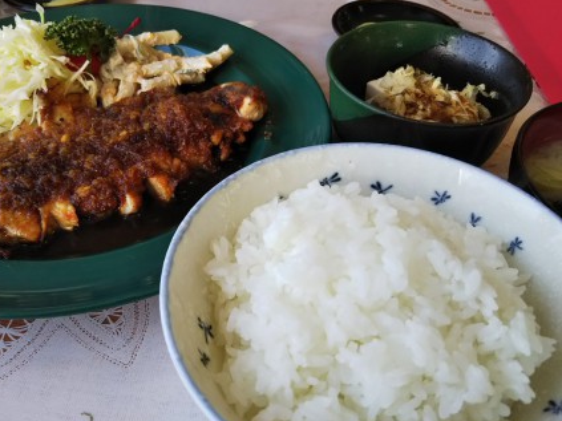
Tell which is farther away: the fried chicken piece or the small black dish at (384, 13).
Of the fried chicken piece and the small black dish at (384, 13), the more distant from the viewpoint is the small black dish.

